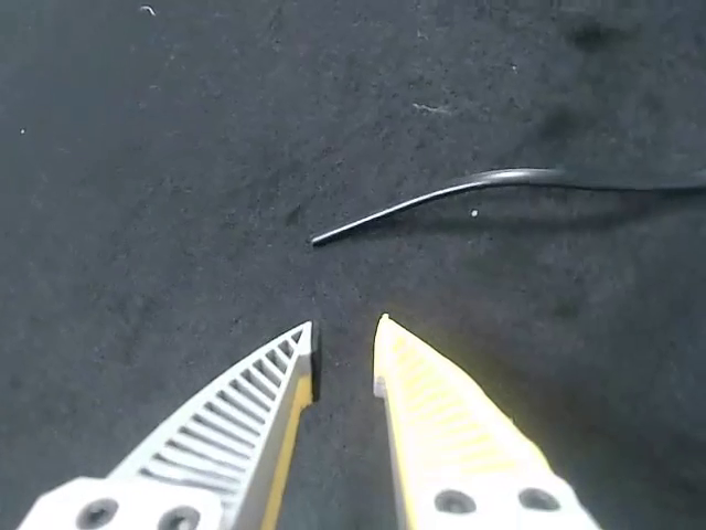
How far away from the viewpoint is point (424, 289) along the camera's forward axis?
0.167 meters

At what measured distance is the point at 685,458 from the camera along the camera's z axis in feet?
0.433

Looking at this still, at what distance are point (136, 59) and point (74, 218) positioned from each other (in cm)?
8.4

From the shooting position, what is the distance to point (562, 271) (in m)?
0.156

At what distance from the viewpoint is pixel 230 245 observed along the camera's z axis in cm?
19.5

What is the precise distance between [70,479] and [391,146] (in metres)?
0.170

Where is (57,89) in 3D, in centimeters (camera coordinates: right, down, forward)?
(-14.3, -8.5, 25.4)

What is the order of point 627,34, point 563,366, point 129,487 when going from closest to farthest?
point 129,487, point 563,366, point 627,34

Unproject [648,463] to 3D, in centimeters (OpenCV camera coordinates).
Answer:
(8.2, 5.5, 13.4)

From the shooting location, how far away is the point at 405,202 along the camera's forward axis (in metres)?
0.177

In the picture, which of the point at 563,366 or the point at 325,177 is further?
the point at 325,177

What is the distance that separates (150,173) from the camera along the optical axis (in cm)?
21.9

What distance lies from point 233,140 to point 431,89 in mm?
84

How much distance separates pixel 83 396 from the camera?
0.193m

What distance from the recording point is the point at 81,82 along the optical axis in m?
0.251

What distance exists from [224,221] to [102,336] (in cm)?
6.6

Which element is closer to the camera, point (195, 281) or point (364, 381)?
point (364, 381)

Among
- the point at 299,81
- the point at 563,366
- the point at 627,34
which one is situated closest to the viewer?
the point at 563,366

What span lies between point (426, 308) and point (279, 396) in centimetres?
7.7

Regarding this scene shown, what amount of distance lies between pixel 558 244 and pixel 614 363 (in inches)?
1.53

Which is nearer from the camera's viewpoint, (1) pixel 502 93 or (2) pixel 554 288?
(2) pixel 554 288

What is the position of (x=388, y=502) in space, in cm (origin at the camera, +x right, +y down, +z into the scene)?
(1.4, 7.2, 15.0)

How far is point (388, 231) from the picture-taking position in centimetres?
17.8
